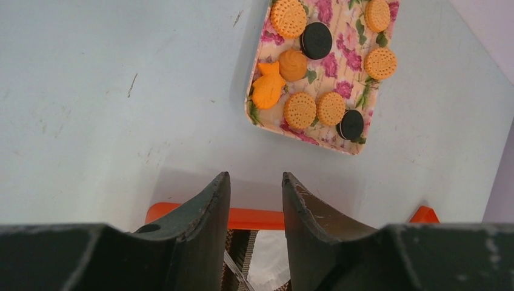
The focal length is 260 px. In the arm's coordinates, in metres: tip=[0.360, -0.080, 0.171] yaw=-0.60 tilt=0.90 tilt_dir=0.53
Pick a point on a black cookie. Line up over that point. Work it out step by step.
Black cookie: pixel (316, 36)
Going straight down, the gripper lands at: (187, 151)
Error right in the image ≈ 0.162 m
Error up in the image ≈ 0.141 m
Image right, in the arm's axes = (cos(yaw), sin(yaw)) = (cos(-0.60), sin(-0.60)) = (0.825, -0.565)
Image up, in the arm's axes = (-sin(yaw), cos(yaw)) = (0.565, 0.825)
Move = error right × image right + error up × image up = 0.162 × (0.825, -0.565) + 0.141 × (0.565, 0.825) = (0.213, 0.025) m
Goal = tip + move = (0.360, -0.080) + (0.213, 0.025) = (0.573, -0.055) m
Distance to move = √(0.213² + 0.025²) = 0.214 m
Lined up to begin with (within 0.02 m)? 0.214 ≥ 0.02, so no
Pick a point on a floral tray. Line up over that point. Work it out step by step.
Floral tray: pixel (336, 74)
Going straight down, the gripper lands at: (187, 151)
Error right in the image ≈ 0.212 m
Error up in the image ≈ 0.099 m
Image right, in the arm's axes = (cos(yaw), sin(yaw)) = (cos(-0.60), sin(-0.60)) = (0.825, -0.565)
Image up, in the arm's axes = (-sin(yaw), cos(yaw)) = (0.565, 0.825)
Move = error right × image right + error up × image up = 0.212 × (0.825, -0.565) + 0.099 × (0.565, 0.825) = (0.231, -0.038) m
Goal = tip + move = (0.360, -0.080) + (0.231, -0.038) = (0.591, -0.118) m
Distance to move = √(0.231² + (-0.038)²) = 0.234 m
Lined up to begin with (within 0.02 m)? 0.234 ≥ 0.02, so no
